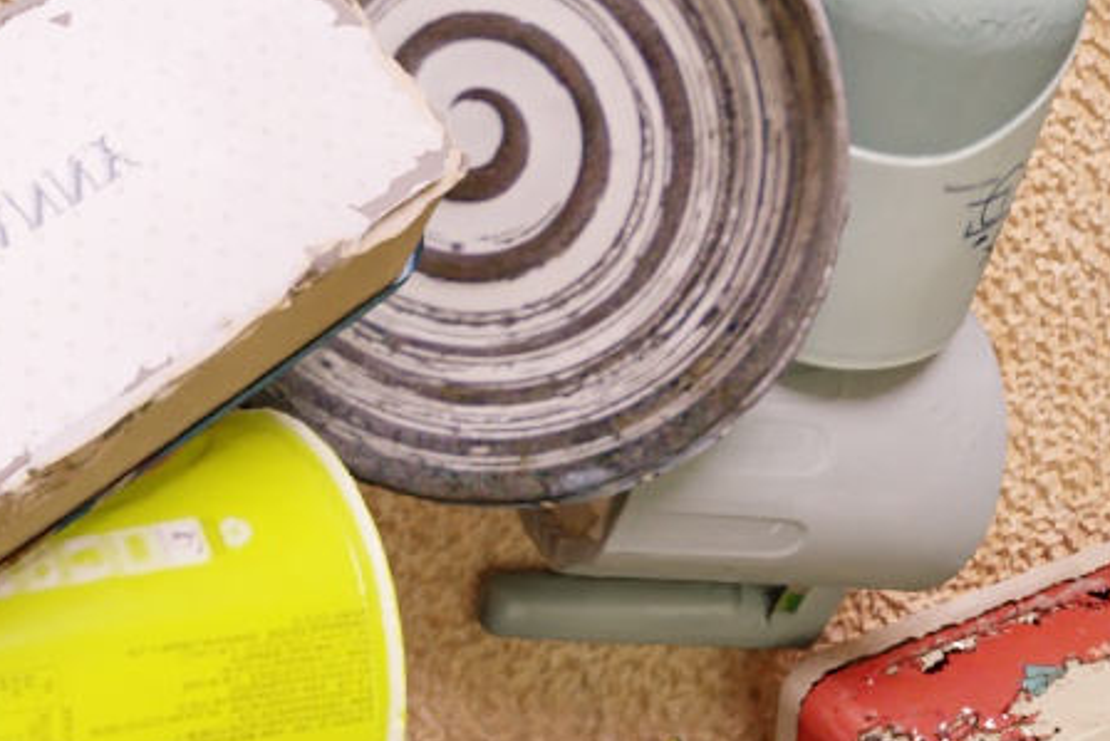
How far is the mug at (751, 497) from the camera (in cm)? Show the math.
Edge pixels: (488, 630), (1005, 400)
Real size ≈ 14.8 cm
Size in the image = √((1005 − 488)² + (630 − 400)²) = 566 px
Focal length ≈ 2270 px
Depth = focal length × real size / size in the image = 2270 × 14.8 / 566 = 59.4 cm
